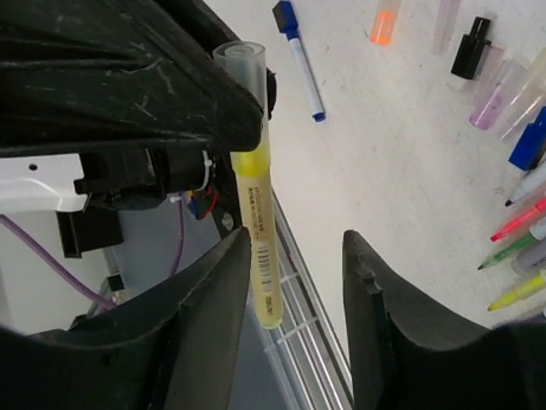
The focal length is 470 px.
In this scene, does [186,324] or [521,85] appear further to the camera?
[521,85]

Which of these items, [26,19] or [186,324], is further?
[26,19]

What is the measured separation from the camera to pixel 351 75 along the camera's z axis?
33.8 centimetres

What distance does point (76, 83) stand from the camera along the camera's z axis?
118 mm

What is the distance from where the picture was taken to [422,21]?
280mm

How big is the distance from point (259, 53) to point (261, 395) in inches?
19.31

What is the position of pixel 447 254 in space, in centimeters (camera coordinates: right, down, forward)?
(11.4, 3.2, 29.6)

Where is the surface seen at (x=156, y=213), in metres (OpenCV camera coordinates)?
(-0.171, 0.013, 0.707)

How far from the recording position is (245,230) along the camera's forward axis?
0.498 feet

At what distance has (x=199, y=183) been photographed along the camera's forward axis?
0.51 meters

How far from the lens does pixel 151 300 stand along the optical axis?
0.306 ft

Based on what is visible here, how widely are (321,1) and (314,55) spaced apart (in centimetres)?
4.1

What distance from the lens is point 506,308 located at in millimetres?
268

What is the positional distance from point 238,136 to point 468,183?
0.646 feet

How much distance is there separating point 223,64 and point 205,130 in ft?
0.06

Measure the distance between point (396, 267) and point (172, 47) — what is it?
26.6cm

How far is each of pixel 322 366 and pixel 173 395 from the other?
0.39 metres

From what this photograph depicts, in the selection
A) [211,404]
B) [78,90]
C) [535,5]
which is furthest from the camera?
[535,5]

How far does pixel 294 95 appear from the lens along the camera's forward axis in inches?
15.64

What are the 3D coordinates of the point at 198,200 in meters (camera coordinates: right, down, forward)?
(-0.086, -0.005, 0.549)

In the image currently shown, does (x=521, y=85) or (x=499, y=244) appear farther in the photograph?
(x=499, y=244)

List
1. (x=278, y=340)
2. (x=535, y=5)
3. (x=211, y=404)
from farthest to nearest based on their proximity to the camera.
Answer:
1. (x=278, y=340)
2. (x=535, y=5)
3. (x=211, y=404)

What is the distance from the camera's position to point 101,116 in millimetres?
124
